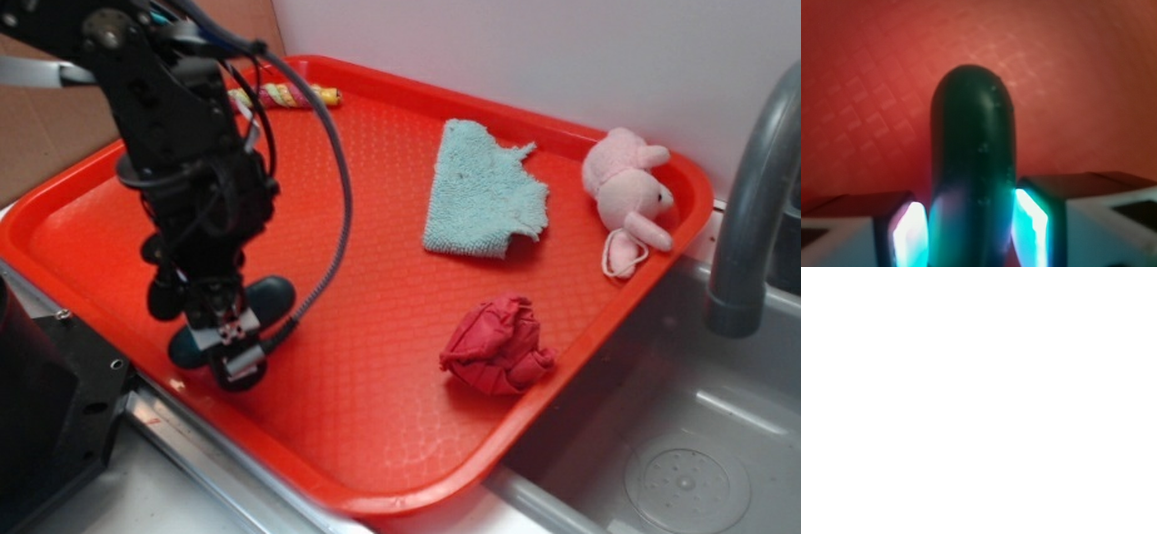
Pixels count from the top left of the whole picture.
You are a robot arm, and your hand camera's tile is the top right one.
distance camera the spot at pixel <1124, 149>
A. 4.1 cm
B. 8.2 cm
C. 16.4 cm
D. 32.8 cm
B.

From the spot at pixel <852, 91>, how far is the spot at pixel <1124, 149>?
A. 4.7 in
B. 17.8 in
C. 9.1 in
A.

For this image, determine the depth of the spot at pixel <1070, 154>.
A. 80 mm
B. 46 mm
A.

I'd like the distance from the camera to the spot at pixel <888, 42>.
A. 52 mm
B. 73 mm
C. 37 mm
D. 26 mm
B.

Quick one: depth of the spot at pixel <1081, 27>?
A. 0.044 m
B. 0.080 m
B.

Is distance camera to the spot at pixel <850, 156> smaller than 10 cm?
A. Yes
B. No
A.

